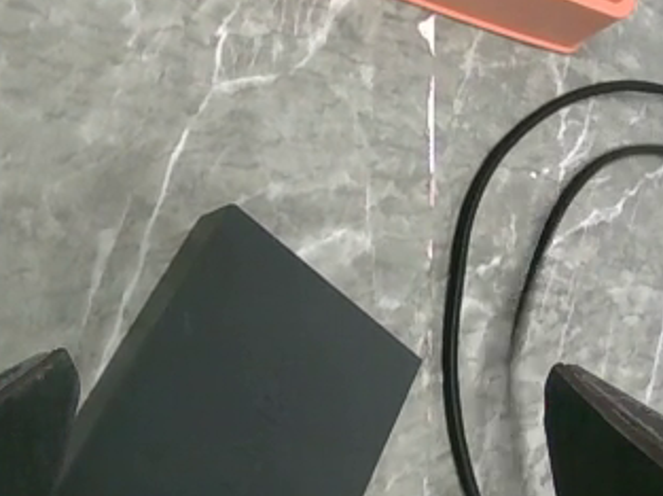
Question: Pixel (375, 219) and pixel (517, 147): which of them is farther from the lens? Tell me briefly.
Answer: Probably pixel (517, 147).

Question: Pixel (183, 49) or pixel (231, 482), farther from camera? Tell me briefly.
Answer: Pixel (183, 49), by depth.

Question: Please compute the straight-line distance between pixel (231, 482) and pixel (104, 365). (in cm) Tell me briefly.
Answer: Looks like 5.7 centimeters.

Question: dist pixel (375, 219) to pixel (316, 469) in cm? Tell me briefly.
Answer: The distance is about 11.4 centimeters.

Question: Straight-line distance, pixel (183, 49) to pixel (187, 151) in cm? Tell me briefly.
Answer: They're about 3.9 centimeters apart.

